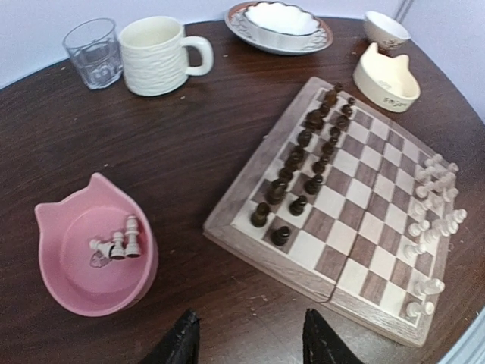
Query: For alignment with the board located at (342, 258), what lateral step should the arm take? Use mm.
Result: Right 94 millimeters
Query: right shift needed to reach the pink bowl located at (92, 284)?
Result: No
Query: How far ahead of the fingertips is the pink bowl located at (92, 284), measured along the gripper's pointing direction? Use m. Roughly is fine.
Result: 0.09 meters
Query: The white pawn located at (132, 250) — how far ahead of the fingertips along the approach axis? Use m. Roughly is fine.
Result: 0.12 meters
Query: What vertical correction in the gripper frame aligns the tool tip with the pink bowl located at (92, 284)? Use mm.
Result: Down 92 millimeters
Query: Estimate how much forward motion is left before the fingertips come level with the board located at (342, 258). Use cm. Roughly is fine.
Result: 13 centimeters
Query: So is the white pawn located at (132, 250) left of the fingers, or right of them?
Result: Left
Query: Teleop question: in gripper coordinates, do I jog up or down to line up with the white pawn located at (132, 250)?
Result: Down
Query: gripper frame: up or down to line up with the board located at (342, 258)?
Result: Down
